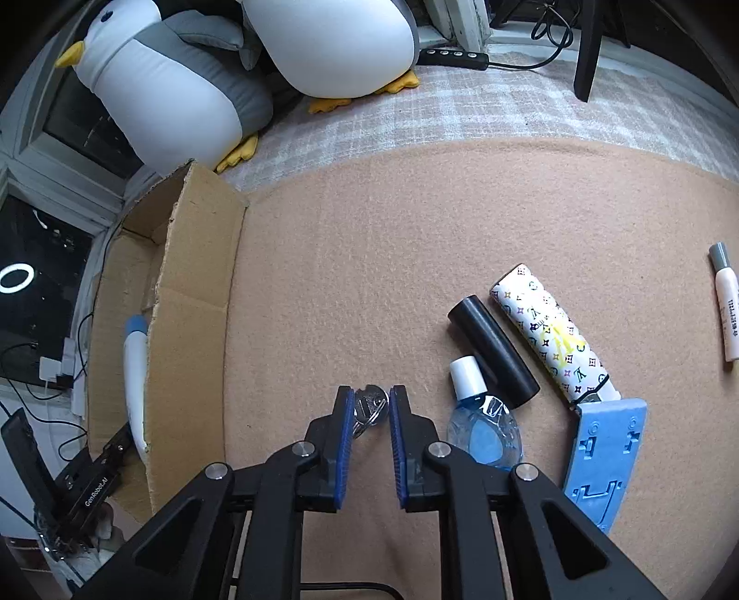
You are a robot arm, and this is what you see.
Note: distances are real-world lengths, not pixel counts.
measured distance the spot at (515, 111) to the spot at (355, 449)	24.9 cm.
the spot at (515, 111) camera depth	14.8 cm.
foreground pick, the spot at (370, 141) vs the spot at (383, 313)	The spot at (383, 313).
the spot at (316, 185)/the spot at (562, 292) farther from lens	The spot at (316, 185).
distance from camera to the spot at (355, 449)	13.7 cm.
the spot at (431, 82) z distance from camera	18.0 cm.
range the spot at (370, 141) to the spot at (431, 82)	9.1 cm.
spatial distance the spot at (383, 313) to the spot at (316, 185)	11.1 cm.
